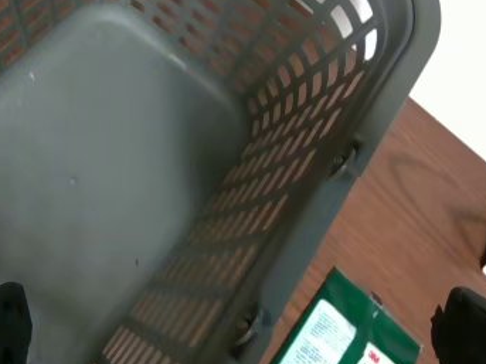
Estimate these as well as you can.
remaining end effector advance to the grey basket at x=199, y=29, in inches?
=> 16.3 inches
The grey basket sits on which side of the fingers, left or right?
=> left
